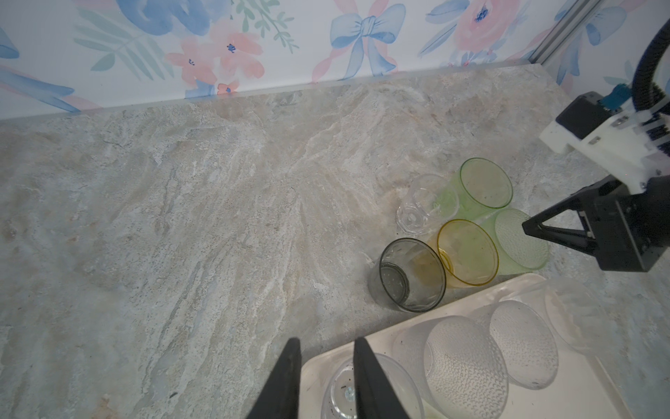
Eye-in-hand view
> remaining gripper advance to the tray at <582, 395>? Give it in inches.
That'd be 4.1 inches.
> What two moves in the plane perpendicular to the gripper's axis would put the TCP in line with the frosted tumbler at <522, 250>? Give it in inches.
Move 9.1 inches to the right and 2.9 inches down.
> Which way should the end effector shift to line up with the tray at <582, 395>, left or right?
Easy: right.
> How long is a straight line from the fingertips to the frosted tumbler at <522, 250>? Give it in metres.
It's 0.295 metres.
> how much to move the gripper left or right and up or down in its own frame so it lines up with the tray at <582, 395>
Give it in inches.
The alignment correction needed for the tray at <582, 395> in the gripper frame is 12.6 inches to the right and 9.3 inches down.
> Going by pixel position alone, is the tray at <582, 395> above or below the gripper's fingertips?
The tray at <582, 395> appears below the gripper's fingertips in the image.
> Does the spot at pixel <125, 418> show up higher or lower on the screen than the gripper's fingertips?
The spot at pixel <125, 418> is lower in the image.
